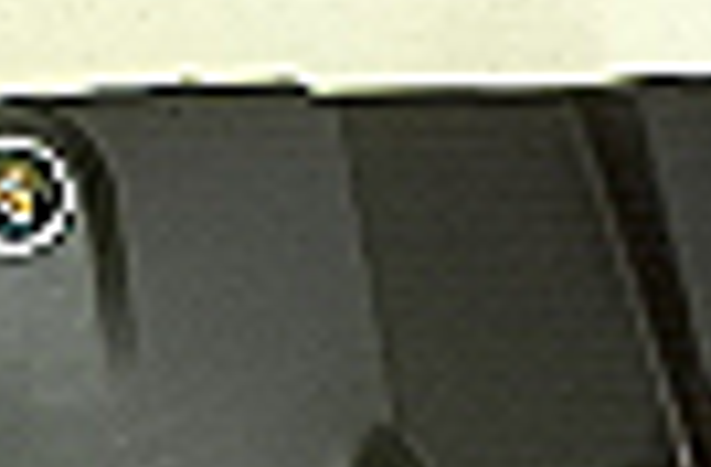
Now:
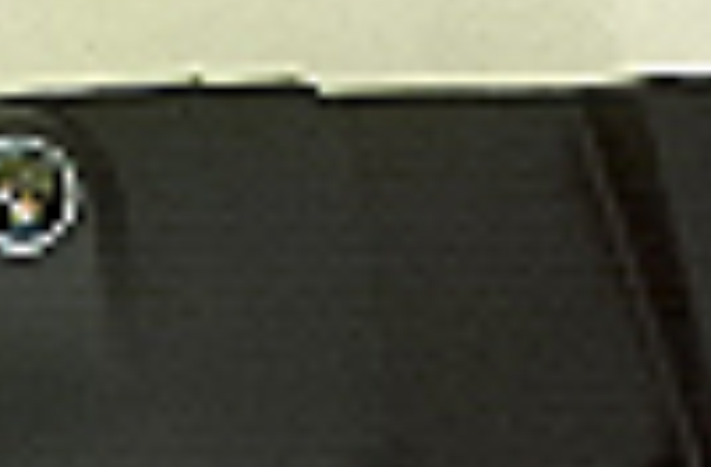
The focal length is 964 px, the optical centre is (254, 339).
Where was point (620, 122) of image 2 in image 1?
[613, 121]
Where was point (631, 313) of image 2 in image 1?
[625, 312]
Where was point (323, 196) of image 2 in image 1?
[318, 195]
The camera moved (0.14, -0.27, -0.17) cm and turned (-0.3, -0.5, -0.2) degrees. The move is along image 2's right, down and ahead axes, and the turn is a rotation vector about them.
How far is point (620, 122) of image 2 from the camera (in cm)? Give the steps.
In image 1: (613, 121)
Lens distortion: small
Without the rotation = (613, 121) rotated by (0.3, 0.5, 0.2) degrees = (624, 116)
Parallax in y = 116 - 122 = -6 px, too small to triangulate
Depth ≈ 57.1 cm
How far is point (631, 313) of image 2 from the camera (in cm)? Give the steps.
In image 1: (625, 312)
Lens distortion: small
Without the rotation = (625, 312) rotated by (0.3, 0.5, 0.2) degrees = (635, 308)
Parallax in y = 308 - 313 = -5 px, too small to triangulate
Depth ≈ 56.2 cm
